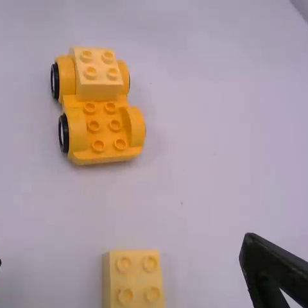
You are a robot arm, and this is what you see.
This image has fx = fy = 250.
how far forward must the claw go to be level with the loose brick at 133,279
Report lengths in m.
0.027 meters.
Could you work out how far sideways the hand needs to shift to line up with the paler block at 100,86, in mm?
Left: 13 millimeters.
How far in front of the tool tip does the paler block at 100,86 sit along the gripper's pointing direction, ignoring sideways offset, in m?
0.110 meters.
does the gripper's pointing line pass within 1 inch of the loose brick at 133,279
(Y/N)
N.
